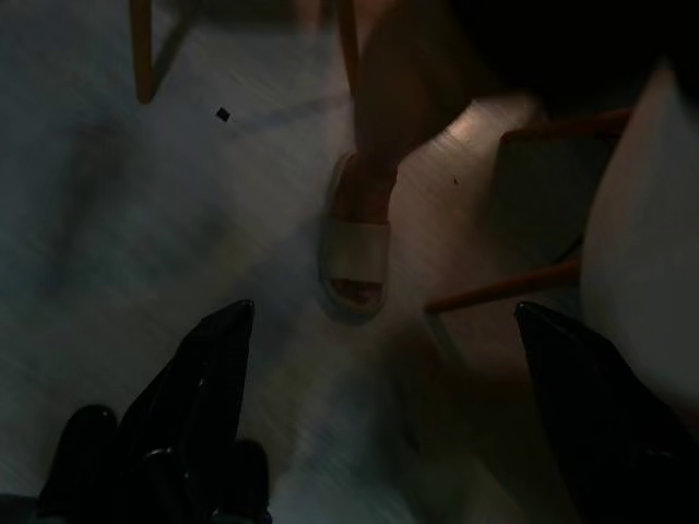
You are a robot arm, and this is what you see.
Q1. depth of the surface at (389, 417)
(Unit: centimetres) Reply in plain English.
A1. Seen from the camera, the surface at (389, 417) lies at a depth of 70.5cm.

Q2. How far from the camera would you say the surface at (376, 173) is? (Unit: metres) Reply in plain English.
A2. The depth of the surface at (376, 173) is 0.582m.

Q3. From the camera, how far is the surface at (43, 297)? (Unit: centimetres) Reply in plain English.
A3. From the viewpoint of this photo, the surface at (43, 297) is 65.5cm away.

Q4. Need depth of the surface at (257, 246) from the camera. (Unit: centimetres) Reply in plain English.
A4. The z-distance from the camera to the surface at (257, 246) is 70.7cm.

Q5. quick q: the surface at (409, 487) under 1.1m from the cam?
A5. Yes.

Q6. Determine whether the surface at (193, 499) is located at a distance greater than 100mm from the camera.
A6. No.

